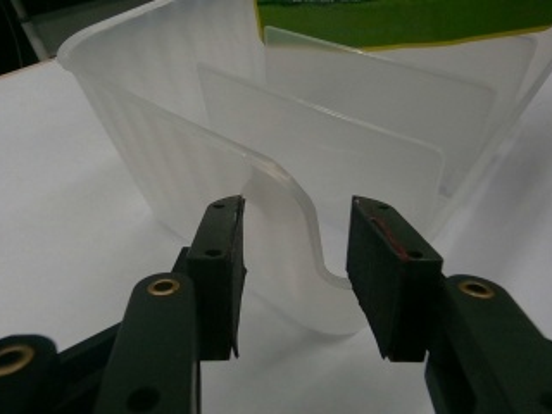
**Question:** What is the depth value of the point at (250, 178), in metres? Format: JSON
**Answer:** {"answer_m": 0.10}

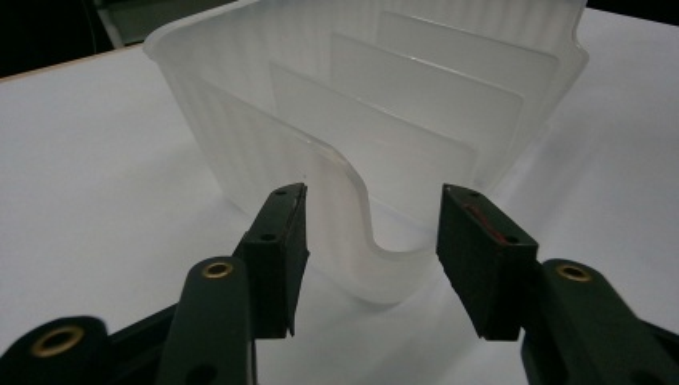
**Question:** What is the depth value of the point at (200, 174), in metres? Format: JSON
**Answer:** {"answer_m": 0.23}

